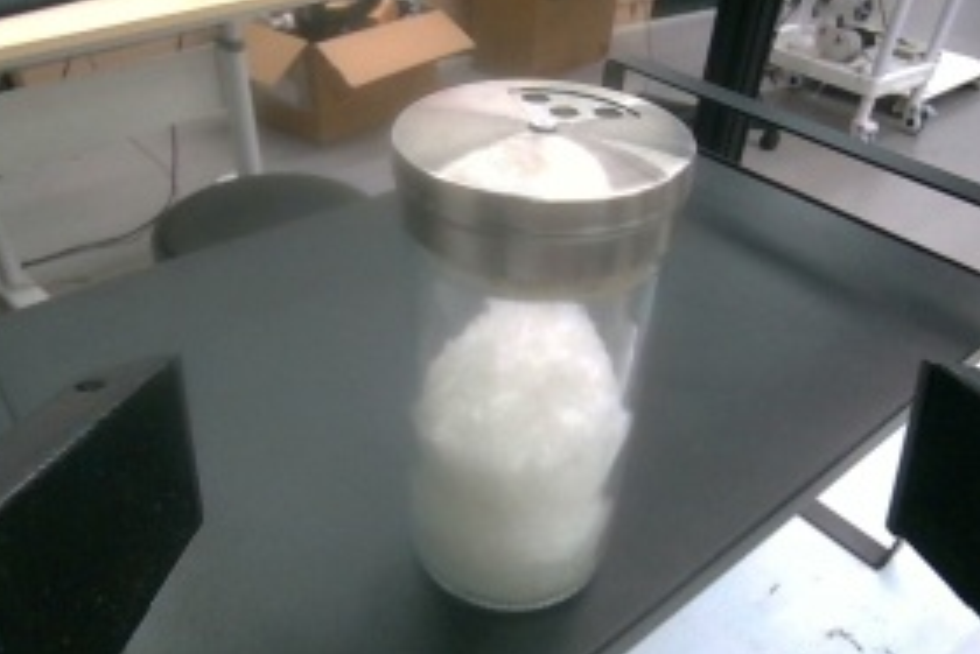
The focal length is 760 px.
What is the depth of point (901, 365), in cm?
23.9
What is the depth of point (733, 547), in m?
0.185
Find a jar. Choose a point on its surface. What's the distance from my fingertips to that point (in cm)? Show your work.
Where the fingertips would meet: at (531, 411), depth ≈ 11.4 cm
Jar: at (540, 337), depth ≈ 12.0 cm
Ahead = object depth − fingertip depth = 12.0 − 11.4 = 0.6 cm
Right of the fingertips ≈ 0.2 cm
Down from the fingertips ≈ -1.1 cm
Total distance = √(ahead² + right² + down²) = √(0.6² + 0.2² + (-1.1)²) = 1.3 cm
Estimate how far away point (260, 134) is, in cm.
232.3
